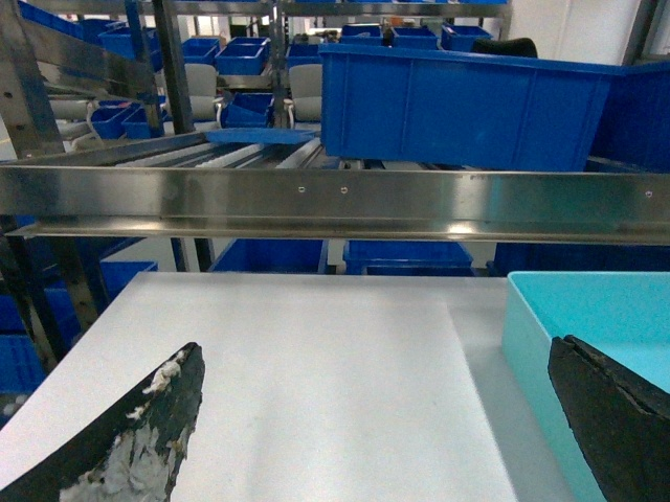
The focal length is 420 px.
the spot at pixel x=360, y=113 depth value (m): 0.678
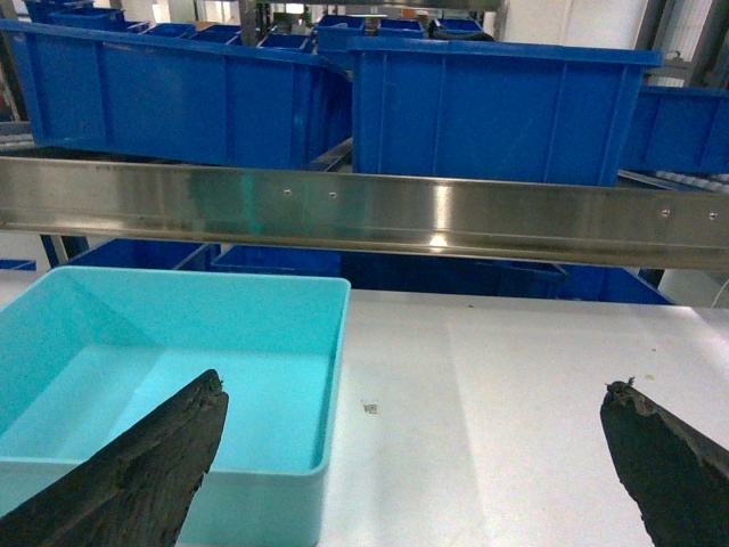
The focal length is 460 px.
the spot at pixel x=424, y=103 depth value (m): 0.539
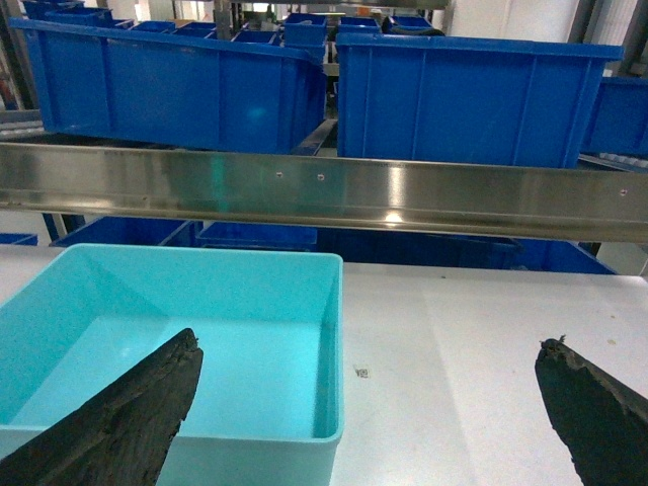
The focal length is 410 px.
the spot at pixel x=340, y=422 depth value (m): 0.275
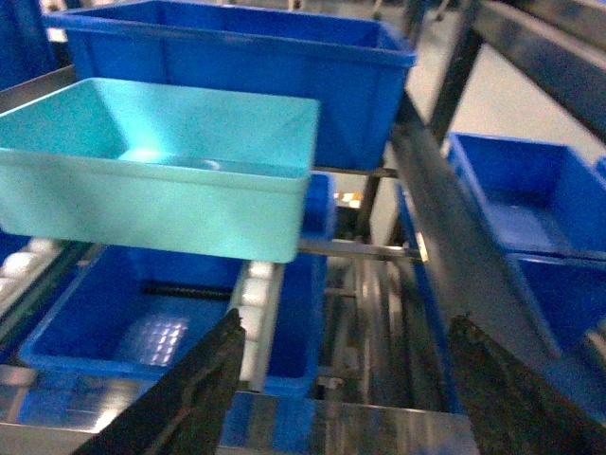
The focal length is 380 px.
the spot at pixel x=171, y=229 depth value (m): 0.369
